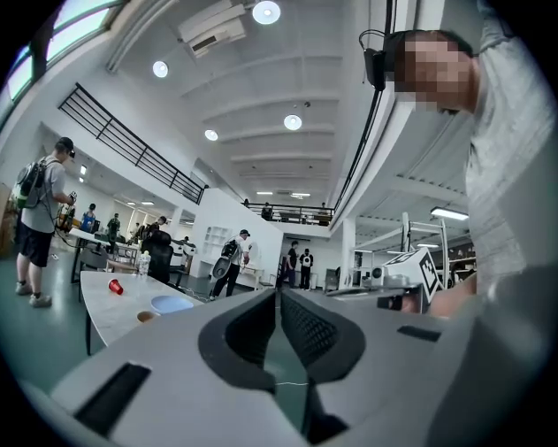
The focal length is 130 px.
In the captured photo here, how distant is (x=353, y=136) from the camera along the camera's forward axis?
11.188 feet

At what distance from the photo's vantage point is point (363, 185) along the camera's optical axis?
6.410ft

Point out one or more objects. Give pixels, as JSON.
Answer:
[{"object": "red cup", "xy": [115, 286]}]

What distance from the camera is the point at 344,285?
262.4 centimetres

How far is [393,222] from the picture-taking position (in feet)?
10.359

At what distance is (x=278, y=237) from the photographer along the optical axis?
4384 mm

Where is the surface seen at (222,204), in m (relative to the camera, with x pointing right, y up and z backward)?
(-2.287, 0.790, -5.097)

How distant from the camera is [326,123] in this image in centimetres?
429.1

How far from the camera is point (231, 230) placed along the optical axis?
467.0 cm

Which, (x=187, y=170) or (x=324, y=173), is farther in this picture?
(x=324, y=173)

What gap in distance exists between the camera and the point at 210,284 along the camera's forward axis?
354.7cm

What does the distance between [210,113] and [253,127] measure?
6.432 ft

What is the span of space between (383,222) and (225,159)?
26.027 ft

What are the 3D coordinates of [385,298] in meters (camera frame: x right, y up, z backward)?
(0.121, -0.085, -0.116)

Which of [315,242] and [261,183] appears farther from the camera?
[261,183]

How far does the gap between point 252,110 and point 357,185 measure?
4.803 m

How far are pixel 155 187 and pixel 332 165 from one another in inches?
294.68
